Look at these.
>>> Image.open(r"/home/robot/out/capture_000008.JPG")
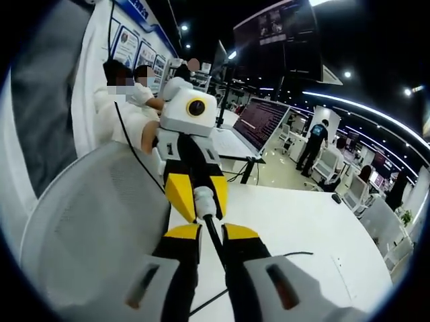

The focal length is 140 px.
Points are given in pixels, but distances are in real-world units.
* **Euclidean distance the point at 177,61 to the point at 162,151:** 459.1cm.
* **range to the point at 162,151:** 15.6cm.
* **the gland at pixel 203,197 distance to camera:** 13.1cm.
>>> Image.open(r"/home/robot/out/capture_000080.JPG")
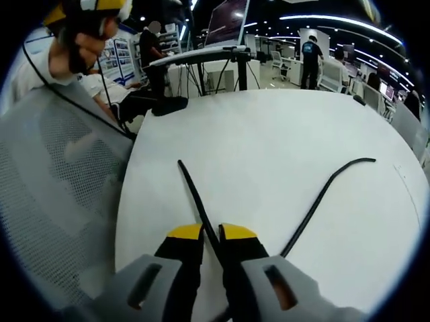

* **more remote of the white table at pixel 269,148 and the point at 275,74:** The point at 275,74.
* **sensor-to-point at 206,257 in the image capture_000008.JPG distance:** 28.7cm.
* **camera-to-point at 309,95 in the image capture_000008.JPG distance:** 424.5cm.
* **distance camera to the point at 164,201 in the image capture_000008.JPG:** 39.3cm.
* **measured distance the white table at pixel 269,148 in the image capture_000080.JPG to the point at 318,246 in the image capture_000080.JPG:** 15.5cm.
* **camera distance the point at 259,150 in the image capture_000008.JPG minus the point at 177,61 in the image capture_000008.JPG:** -287.5cm.
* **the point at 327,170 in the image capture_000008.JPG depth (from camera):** 197.0cm.
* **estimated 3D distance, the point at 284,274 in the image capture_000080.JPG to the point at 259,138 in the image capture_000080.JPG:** 20.9cm.
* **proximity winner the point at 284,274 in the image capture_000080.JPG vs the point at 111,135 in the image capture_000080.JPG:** The point at 284,274 in the image capture_000080.JPG.
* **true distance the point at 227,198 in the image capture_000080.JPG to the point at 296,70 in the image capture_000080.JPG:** 406.7cm.
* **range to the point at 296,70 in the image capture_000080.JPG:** 264.8cm.
